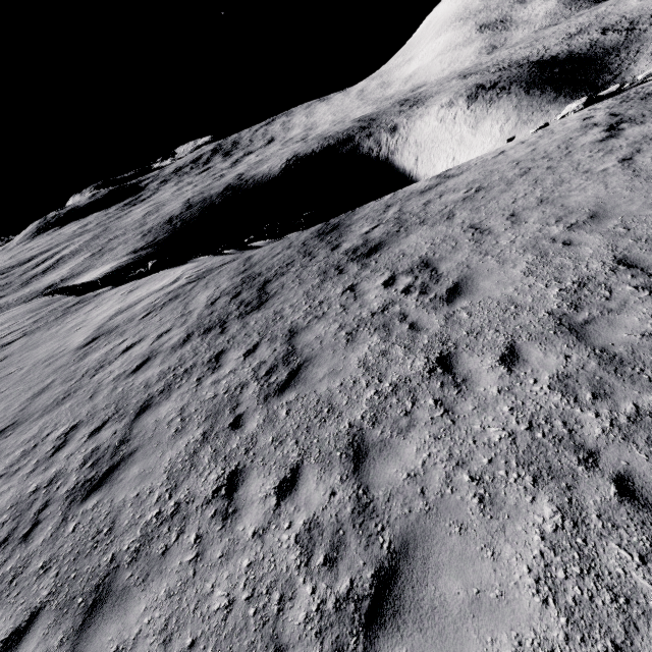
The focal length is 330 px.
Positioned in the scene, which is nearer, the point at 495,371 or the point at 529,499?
the point at 529,499

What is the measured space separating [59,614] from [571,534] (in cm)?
656

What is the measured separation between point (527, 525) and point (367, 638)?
2.02 metres

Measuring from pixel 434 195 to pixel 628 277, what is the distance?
874cm

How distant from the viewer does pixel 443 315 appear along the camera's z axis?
6.89 metres

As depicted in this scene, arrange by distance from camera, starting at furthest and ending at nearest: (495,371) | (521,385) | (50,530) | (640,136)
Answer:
(640,136), (50,530), (495,371), (521,385)

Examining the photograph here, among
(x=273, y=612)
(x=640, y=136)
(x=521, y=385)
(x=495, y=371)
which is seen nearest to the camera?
(x=273, y=612)

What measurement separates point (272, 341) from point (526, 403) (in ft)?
18.8

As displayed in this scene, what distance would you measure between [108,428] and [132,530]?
3462mm

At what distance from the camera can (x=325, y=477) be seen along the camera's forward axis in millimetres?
4816

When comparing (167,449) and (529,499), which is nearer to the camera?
(529,499)

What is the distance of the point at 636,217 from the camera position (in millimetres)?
7309

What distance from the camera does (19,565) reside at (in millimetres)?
5414

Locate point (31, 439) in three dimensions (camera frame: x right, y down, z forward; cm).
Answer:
(-782, 301, 865)

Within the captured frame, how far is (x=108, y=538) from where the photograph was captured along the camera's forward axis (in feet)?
17.2

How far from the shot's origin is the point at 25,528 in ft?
20.0

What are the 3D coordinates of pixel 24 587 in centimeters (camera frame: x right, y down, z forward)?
(-465, 404, 504)

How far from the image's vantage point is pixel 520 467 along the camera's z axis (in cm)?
402

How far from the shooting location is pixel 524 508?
12.0 feet

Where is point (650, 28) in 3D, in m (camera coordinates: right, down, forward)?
(69.61, -63.93, 69.94)

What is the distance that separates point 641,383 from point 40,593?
905 cm

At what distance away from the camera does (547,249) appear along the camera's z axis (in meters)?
7.52

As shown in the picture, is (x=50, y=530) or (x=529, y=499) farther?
(x=50, y=530)
